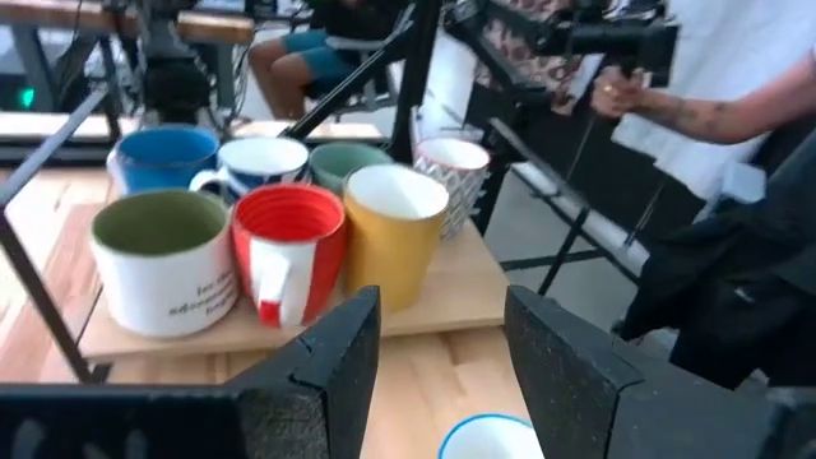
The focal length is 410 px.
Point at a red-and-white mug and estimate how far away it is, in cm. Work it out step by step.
Position in the image: (287, 216)
Edge pixels: (285, 185), (297, 324)
Apparent span = sqrt((297 - 285)**2 + (324 - 185)**2) = 140 px
Physical span ~ 11.9 cm
Distance = focal length * physical span / apparent span = 410 * 11.9 / 140 = 34.9 cm
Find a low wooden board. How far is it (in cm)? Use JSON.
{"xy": [460, 304], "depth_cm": 43.3}
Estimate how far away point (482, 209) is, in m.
0.880
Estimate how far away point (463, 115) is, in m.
3.647
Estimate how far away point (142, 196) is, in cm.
33.7
